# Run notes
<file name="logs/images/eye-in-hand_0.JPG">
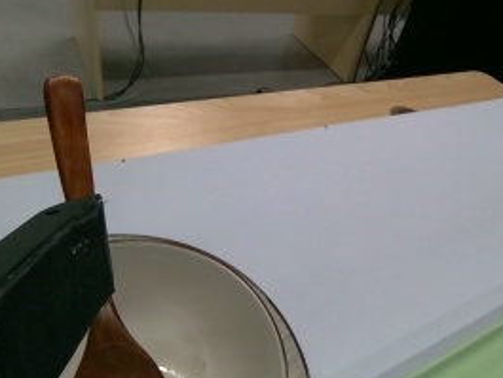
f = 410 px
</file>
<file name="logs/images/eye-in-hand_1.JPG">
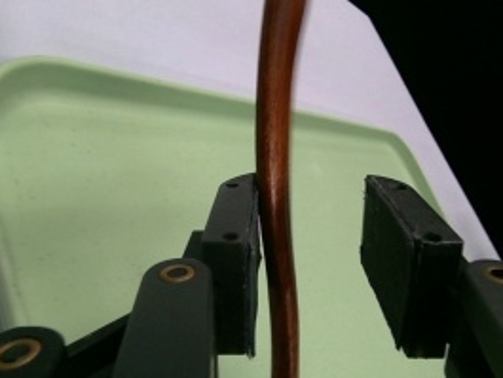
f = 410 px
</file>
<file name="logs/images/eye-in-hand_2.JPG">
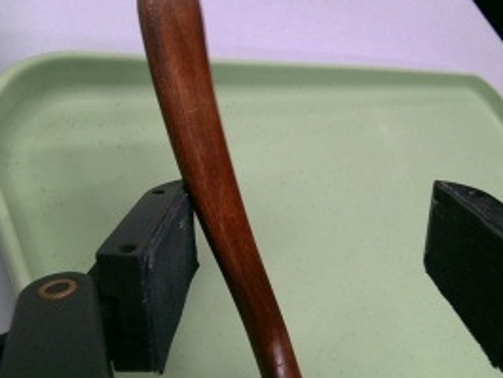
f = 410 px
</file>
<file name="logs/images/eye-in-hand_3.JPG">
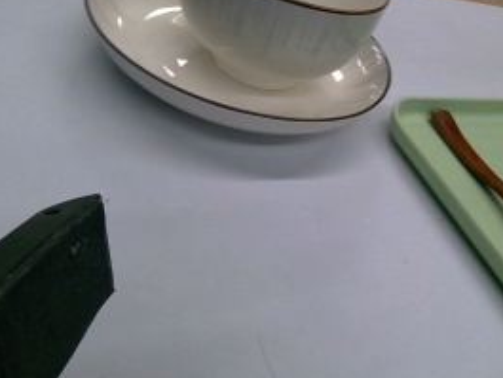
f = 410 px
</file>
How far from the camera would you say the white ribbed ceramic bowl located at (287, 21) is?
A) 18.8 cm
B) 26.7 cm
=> A
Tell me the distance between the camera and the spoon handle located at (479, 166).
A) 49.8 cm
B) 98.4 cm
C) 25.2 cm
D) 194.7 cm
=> C
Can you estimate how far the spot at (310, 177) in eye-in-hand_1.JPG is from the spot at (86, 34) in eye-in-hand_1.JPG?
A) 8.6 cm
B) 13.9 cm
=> B
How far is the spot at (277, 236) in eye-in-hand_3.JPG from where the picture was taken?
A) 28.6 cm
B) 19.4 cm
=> B
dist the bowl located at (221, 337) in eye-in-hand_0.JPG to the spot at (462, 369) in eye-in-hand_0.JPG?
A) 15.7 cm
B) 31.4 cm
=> A
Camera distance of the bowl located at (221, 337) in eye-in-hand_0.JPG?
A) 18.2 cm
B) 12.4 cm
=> A
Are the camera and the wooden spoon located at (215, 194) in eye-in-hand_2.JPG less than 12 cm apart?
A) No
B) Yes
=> B
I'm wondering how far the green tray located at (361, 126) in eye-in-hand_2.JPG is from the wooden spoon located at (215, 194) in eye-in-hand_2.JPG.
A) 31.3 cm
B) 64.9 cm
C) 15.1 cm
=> C
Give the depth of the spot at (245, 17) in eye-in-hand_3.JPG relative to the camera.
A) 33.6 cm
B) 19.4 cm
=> B
